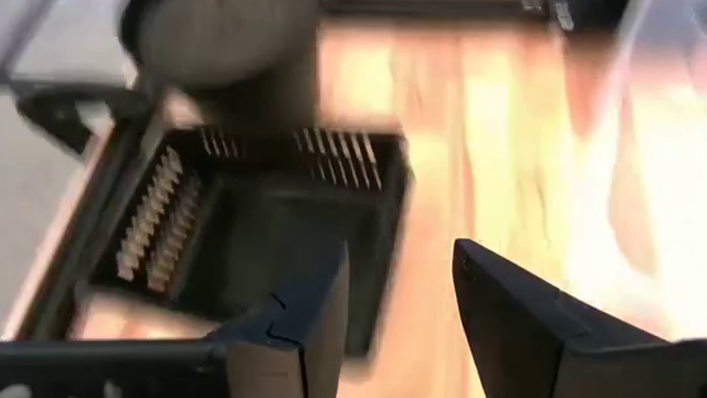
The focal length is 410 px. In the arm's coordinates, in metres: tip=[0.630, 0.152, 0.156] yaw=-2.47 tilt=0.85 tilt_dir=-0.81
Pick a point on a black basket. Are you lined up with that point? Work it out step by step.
Black basket: at (259, 235)
Going straight down, the gripper lands at: (405, 339)
Error right in the picture ~ -0.090 m
Error up in the picture ~ 0.063 m
Picture right, in the arm's axes = (cos(yaw), sin(yaw)) = (cos(-2.47), sin(-2.47)) = (-0.783, -0.622)
Picture up, in the arm's axes = (-sin(yaw), cos(yaw)) = (0.622, -0.783)
Move = error right * picture right + error up * picture up = -0.090 * (-0.783, -0.622) + 0.063 * (0.622, -0.783) = (0.110, 0.007) m
New position = tip + move = (0.630, 0.152) + (0.110, 0.007) = (0.740, 0.159) m
Distance to move = sqrt(0.110**2 + 0.007**2) = 0.110 m
Lined up (within 0.02 m)? 0.110 >= 0.02, so no
